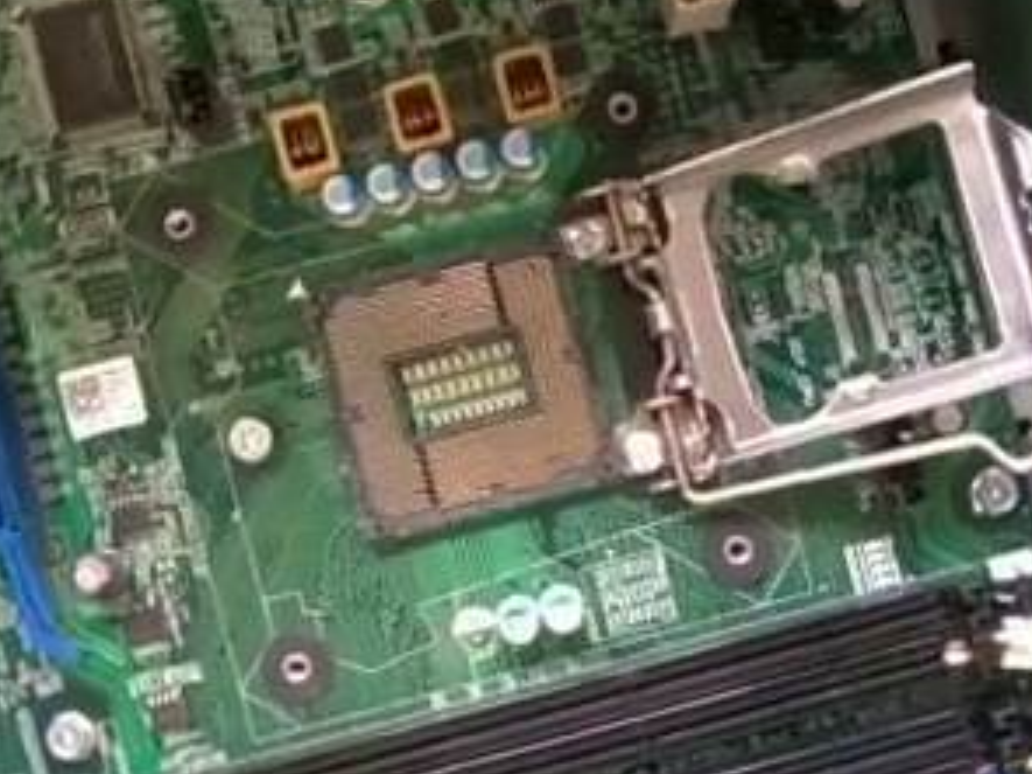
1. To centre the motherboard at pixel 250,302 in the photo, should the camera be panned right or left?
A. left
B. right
A
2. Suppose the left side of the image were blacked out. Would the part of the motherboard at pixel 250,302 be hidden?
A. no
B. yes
B
